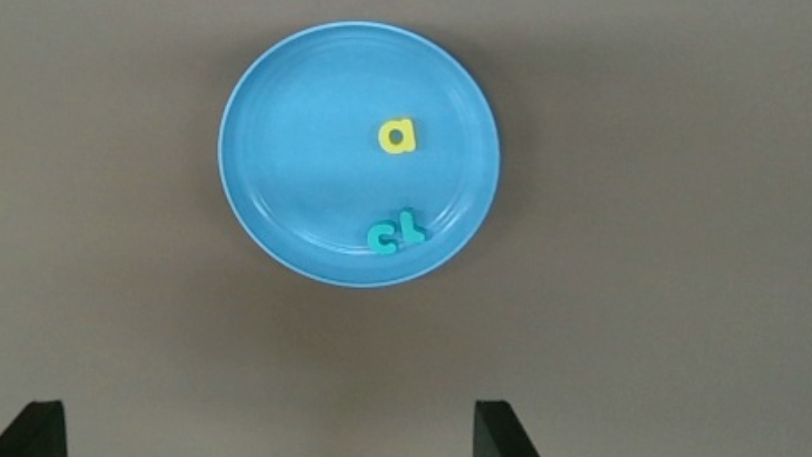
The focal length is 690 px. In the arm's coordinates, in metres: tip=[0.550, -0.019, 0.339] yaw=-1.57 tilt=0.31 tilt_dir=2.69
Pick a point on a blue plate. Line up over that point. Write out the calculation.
Blue plate: pixel (275, 166)
Spot straight below the gripper: (369, 67)
Error right in the picture: about -0.068 m
Error up in the picture: about -0.076 m
Picture right, in the arm's axes = (cos(yaw), sin(yaw)) = (cos(-1.57), sin(-1.57)) = (0.001, -1.000)
Picture up, in the arm's axes = (-sin(yaw), cos(yaw)) = (1.000, 0.001)
Move = error right * picture right + error up * picture up = -0.068 * (0.001, -1.000) + (-0.076) * (1.000, 0.001) = (-0.076, 0.068) m
Target = tip + move = (0.550, -0.019) + (-0.076, 0.068) = (0.474, 0.049) m
Length of the move = sqrt((-0.076)^2 + 0.068^2) = 0.102 m
Lined up to begin with (within 0.02 m)? 0.102 >= 0.02, so no
